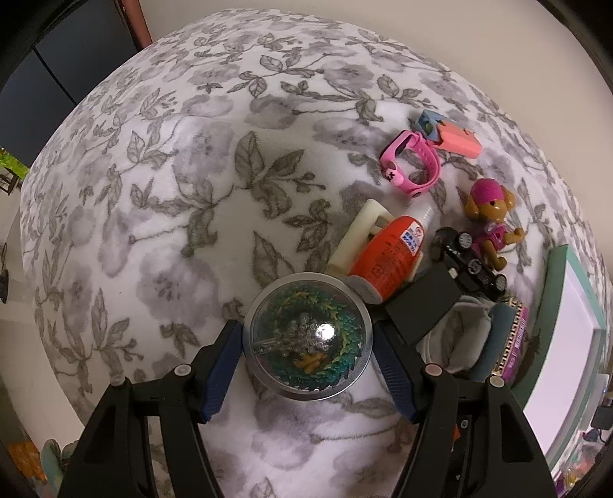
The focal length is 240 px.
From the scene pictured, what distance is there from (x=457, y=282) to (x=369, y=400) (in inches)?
4.01

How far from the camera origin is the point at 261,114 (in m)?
0.191

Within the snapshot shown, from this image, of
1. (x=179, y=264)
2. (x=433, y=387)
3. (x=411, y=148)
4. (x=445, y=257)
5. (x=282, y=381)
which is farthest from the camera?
(x=411, y=148)

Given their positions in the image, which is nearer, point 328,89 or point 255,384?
point 255,384

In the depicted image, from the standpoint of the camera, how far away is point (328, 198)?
6.69 inches

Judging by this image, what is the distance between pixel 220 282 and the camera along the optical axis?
0.156 m

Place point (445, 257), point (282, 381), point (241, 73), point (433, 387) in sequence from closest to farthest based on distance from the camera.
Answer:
point (433, 387) < point (282, 381) < point (445, 257) < point (241, 73)

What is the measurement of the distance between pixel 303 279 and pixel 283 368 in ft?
0.162

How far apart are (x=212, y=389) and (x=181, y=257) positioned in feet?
0.384

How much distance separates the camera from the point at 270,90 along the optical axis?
7.87 inches

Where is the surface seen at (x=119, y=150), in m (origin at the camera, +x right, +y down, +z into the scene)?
(-0.217, -0.131, 0.186)

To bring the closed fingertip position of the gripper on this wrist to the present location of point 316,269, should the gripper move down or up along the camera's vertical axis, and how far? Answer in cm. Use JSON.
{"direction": "up", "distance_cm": 3.0}

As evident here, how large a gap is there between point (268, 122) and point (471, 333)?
9.47 inches

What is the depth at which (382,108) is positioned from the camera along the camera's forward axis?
194mm

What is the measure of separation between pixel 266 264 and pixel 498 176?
0.256 m

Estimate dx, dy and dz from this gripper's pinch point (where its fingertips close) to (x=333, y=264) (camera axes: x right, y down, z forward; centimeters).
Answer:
(1.6, -3.4, 0.1)

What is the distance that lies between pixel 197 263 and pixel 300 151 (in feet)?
0.389

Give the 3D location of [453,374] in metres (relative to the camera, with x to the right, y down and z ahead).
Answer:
(0.103, 0.078, 0.127)

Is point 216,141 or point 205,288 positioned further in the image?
point 216,141

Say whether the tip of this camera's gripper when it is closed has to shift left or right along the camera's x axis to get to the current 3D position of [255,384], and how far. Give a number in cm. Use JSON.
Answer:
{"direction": "left", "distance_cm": 3.4}

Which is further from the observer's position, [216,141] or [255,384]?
[216,141]

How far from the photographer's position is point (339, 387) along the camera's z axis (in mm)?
111

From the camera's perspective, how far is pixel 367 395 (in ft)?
0.457

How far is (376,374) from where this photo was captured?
143mm

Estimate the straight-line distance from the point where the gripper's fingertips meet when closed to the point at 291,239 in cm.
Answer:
6.1

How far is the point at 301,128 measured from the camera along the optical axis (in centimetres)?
18.5

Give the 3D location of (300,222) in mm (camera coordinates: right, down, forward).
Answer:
(-4, -29, 165)
